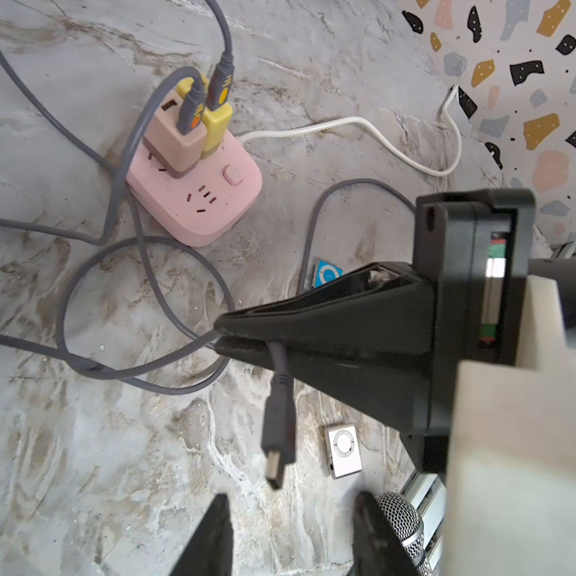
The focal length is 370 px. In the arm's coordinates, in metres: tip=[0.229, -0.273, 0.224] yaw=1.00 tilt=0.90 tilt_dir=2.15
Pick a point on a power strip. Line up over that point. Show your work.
Power strip: at (197, 188)
Where the gripper would land: (162, 462)
Gap right in the picture ≈ 0.001 m
Gap up in the picture ≈ 0.200 m
Picture right, in the arm's axes = (cos(yaw), sin(yaw)) = (cos(1.00), sin(1.00)) = (0.540, 0.841)
Picture up, in the arm's axes = (-sin(yaw), cos(yaw)) = (-0.841, 0.540)
Move = gap right × picture right + gap up × picture up = 0.001 × (0.540, 0.841) + 0.200 × (-0.841, 0.540) = (-0.168, 0.109) m
New position = tip + move = (0.229, -0.273) + (-0.168, 0.109) = (0.061, -0.164) m
Distance to move = √((-0.168)² + 0.109²) = 0.200 m
Lined up before moving (within 0.02 m)? 0.200 ≥ 0.02, so no
